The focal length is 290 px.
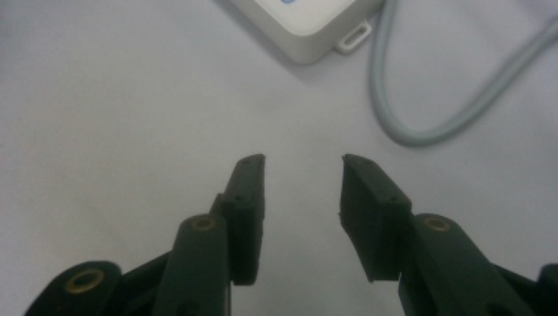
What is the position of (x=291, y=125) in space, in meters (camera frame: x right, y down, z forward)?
(0.007, -0.018, 0.163)

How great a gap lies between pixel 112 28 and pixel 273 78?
0.12 metres

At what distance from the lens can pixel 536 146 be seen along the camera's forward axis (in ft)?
0.47

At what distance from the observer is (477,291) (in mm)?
49

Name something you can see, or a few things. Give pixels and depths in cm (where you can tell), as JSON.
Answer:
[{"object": "cable", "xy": [419, 138]}, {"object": "strip", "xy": [309, 25], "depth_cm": 14.5}]

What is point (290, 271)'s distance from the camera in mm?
145

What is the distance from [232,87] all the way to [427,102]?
11.2 cm

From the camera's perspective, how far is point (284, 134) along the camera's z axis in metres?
0.16

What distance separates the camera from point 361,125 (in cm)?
15.8

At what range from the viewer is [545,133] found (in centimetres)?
14.5

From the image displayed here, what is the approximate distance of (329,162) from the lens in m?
0.16

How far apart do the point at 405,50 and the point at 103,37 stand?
0.650 feet

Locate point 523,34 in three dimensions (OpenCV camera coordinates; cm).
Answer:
(13.7, -6.9, 15.9)

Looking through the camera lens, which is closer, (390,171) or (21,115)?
(390,171)

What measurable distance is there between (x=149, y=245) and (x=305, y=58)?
13.6 cm

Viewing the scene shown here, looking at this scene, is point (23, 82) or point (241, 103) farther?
point (23, 82)

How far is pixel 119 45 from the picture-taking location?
192 millimetres

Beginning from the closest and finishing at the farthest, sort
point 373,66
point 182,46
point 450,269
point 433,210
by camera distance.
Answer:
point 450,269
point 433,210
point 373,66
point 182,46
